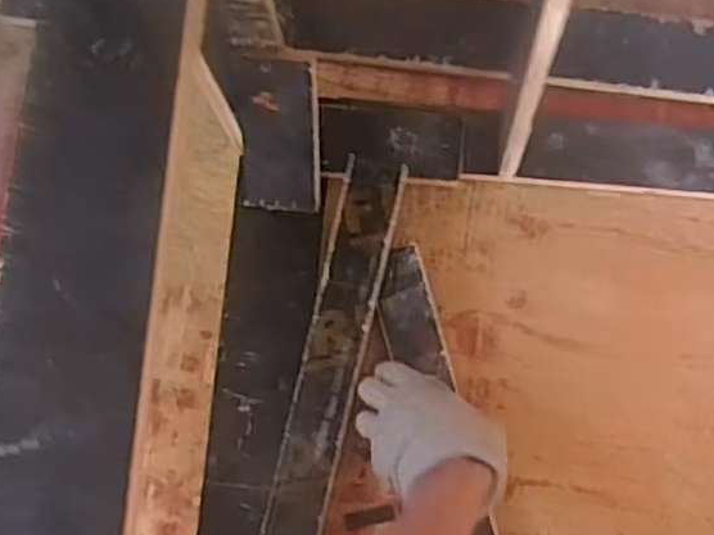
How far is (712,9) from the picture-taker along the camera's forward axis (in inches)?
31.33

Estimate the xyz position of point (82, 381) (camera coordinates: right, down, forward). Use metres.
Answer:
(-0.107, 0.046, 0.325)

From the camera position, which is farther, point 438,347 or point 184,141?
point 184,141

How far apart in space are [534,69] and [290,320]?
0.310 meters

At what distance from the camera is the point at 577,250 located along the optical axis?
728mm

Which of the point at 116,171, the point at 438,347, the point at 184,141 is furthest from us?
the point at 184,141

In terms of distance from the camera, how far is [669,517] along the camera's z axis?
0.682 metres

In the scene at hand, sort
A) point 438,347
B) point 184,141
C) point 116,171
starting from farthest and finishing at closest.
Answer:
1. point 184,141
2. point 438,347
3. point 116,171

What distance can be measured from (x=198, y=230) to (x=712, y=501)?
1.686 ft

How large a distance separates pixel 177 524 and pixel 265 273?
23.3cm

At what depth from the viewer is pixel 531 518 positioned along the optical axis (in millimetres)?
690

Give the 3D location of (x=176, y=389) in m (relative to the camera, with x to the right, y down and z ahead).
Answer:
(-0.159, 0.110, 0.729)

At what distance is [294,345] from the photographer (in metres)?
0.711

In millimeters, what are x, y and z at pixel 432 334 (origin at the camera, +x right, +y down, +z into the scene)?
(65, 59, 696)

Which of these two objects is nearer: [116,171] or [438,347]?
[116,171]

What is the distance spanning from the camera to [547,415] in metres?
0.709

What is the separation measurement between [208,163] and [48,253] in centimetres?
44.4

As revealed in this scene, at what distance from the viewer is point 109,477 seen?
12.56 inches

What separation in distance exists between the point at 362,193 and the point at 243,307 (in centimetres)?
14.3

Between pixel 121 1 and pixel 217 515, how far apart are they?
0.464 m

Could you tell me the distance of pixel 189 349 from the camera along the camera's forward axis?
73.4 cm

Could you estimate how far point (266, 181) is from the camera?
0.719m
